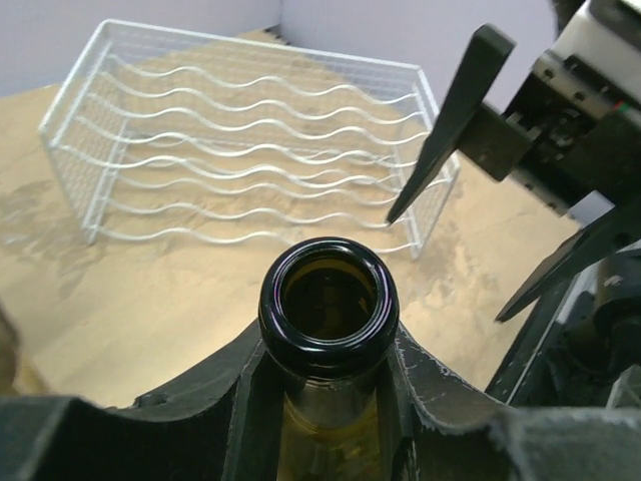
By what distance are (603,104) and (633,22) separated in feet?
0.14

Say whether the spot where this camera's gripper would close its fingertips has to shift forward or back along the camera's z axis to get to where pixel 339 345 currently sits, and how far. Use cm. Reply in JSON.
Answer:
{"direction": "back", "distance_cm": 6.1}

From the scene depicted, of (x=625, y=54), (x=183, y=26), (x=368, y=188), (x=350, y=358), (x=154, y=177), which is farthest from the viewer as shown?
(x=183, y=26)

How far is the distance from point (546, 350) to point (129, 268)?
46.4 cm

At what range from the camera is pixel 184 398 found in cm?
7.0

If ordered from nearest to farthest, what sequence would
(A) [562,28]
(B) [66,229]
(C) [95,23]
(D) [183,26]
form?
(A) [562,28] < (B) [66,229] < (C) [95,23] < (D) [183,26]

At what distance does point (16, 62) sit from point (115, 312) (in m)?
0.41

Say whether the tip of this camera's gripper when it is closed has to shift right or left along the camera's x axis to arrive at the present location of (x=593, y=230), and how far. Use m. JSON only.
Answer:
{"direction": "right", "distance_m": 0.146}

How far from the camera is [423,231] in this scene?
21.81 inches

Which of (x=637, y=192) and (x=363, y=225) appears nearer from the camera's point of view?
(x=637, y=192)

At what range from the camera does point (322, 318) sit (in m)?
0.11

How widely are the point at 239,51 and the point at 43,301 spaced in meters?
0.56

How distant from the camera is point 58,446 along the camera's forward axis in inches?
1.29

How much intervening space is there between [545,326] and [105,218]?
0.53 m

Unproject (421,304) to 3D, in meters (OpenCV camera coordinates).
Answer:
(0.117, 0.073, 0.490)

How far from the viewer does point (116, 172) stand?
0.55m

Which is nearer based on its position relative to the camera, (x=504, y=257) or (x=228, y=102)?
(x=504, y=257)

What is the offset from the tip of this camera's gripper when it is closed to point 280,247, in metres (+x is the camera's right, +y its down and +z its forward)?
(-0.051, -0.017, 0.366)

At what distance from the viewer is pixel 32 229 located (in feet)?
1.57

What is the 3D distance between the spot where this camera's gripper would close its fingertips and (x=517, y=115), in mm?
184

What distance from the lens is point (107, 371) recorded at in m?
0.39

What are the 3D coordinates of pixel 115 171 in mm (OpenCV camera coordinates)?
(-249, -84, 549)

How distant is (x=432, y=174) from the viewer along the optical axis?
270 mm

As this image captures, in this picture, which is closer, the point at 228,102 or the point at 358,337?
the point at 358,337

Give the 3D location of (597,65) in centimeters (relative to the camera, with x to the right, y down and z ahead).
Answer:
(13.8, -8.7, 20.3)

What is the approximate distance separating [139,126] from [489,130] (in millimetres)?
512

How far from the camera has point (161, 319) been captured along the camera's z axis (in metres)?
0.43
